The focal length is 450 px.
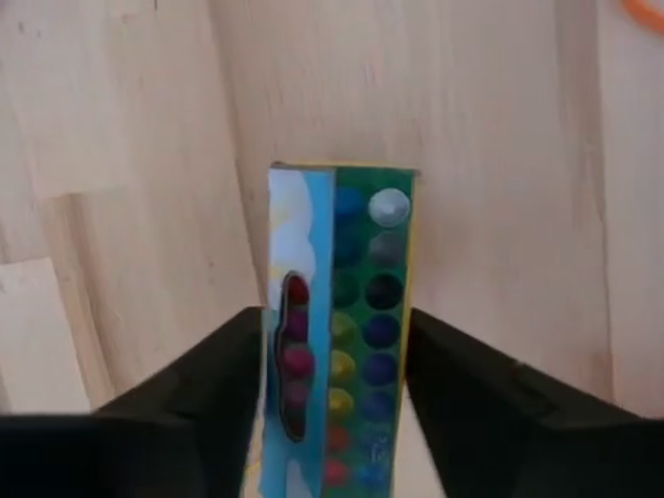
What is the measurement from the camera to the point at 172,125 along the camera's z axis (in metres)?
0.18

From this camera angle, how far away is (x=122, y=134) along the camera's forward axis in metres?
0.18

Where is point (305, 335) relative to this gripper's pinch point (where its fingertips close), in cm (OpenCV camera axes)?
(-0.6, -0.3, -2.3)

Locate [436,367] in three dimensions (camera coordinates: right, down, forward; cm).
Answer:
(1.9, 2.2, 8.6)

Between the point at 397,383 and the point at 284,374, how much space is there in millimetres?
22

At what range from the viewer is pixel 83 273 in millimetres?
192

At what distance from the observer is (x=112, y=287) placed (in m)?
0.19

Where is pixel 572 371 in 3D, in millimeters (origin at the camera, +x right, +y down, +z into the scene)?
(97, 50, 189)

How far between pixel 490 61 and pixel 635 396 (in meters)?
0.14

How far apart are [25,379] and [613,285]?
263 millimetres

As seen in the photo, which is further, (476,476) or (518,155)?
(518,155)

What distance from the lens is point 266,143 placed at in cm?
17.9

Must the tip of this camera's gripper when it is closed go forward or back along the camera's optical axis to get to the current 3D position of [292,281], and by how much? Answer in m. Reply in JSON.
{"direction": "back", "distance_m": 0.023}

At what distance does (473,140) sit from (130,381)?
18.1 centimetres

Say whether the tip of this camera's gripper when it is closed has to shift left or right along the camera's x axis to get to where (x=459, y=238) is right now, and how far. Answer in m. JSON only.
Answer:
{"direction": "right", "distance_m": 0.050}

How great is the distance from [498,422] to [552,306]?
13.5 centimetres

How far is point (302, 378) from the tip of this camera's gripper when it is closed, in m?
0.02

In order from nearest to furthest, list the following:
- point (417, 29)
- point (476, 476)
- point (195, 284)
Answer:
1. point (476, 476)
2. point (417, 29)
3. point (195, 284)

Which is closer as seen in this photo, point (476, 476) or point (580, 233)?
point (476, 476)

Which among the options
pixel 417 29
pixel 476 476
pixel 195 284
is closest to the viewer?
pixel 476 476

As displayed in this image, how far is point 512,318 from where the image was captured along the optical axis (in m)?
0.19

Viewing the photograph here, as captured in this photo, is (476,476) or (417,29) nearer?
(476,476)

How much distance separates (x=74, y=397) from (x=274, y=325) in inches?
6.66

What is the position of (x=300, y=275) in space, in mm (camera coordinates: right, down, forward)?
(-6, 5, 85)

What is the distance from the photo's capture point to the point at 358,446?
0.09 metres

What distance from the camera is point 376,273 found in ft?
0.28

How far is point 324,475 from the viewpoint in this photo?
89 millimetres
